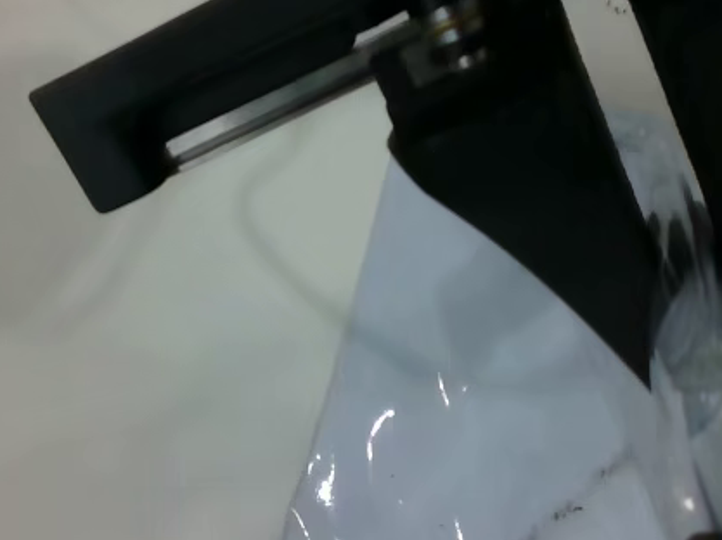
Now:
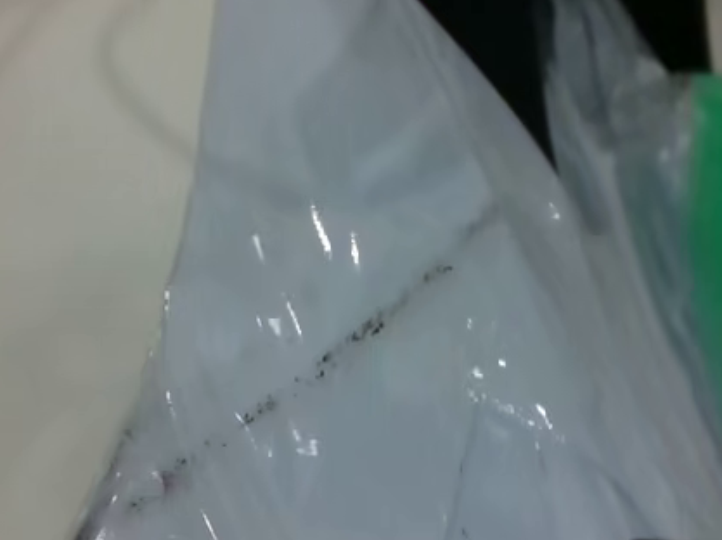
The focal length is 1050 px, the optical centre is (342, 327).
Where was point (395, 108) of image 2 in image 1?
hidden
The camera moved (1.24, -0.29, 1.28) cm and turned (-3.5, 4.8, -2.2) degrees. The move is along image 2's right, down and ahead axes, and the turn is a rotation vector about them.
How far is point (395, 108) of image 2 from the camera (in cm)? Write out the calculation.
Same point in image 1: hidden, so can't triangulate
Estimated depth ≈ 30.1 cm
